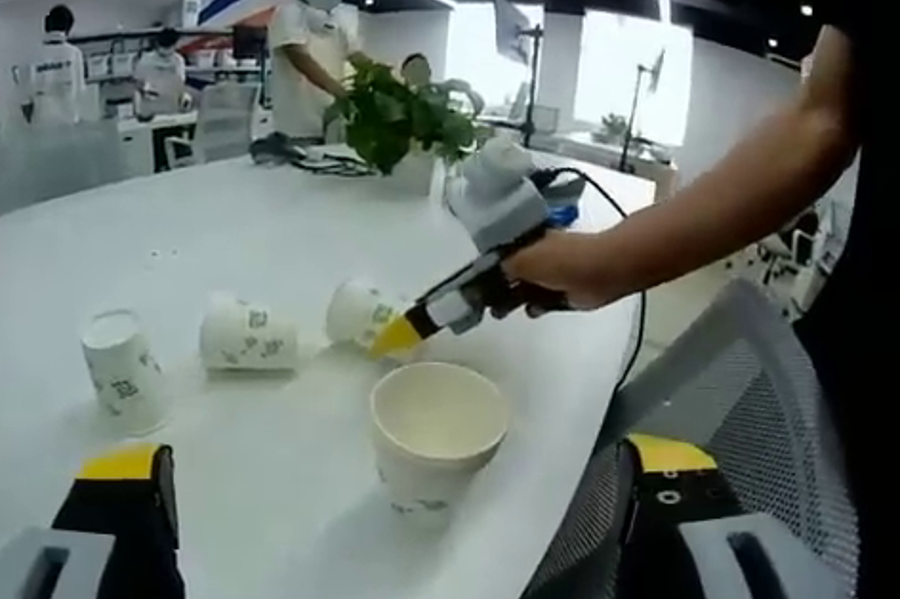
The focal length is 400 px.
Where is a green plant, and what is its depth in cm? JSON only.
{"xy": [391, 117], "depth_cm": 80.5}
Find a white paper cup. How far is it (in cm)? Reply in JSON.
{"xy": [443, 416], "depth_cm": 22.2}
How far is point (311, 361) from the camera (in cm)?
37.4
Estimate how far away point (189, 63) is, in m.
4.555
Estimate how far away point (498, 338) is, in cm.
43.3
